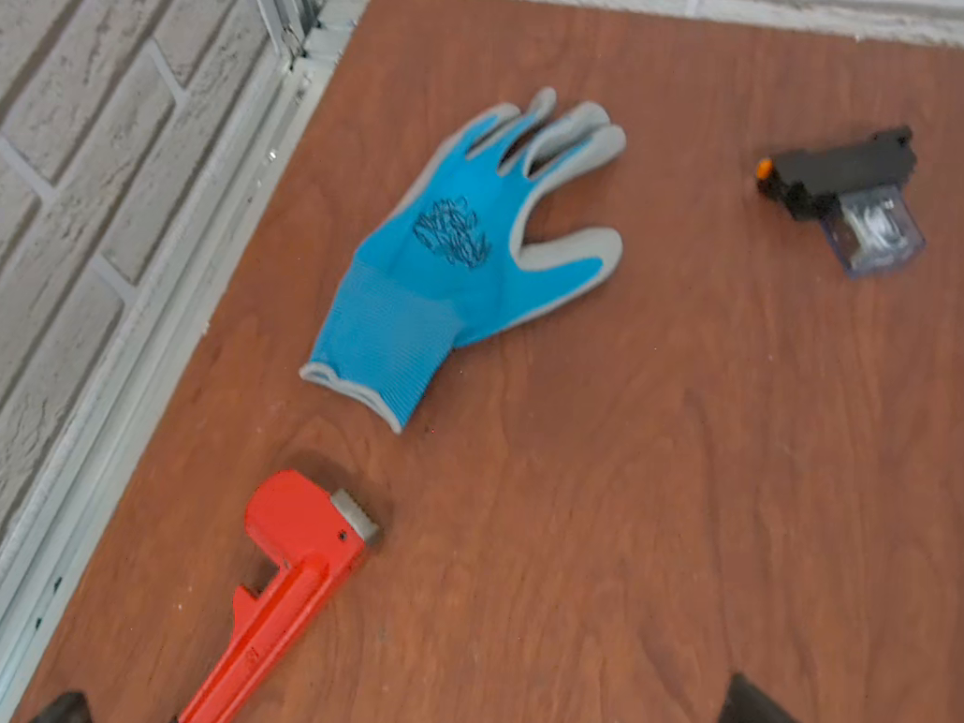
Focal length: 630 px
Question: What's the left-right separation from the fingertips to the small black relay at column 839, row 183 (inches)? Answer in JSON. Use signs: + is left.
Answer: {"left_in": -8.8}

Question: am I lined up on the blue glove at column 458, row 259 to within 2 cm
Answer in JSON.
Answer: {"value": false}

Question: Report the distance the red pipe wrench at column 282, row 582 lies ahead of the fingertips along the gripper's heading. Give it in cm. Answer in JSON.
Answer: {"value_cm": 14.7}

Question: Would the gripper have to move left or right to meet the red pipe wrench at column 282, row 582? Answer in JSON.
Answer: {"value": "left"}

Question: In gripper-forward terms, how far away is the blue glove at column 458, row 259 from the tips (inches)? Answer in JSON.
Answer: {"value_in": 10.7}

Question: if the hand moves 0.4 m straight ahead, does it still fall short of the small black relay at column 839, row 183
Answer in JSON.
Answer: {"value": false}

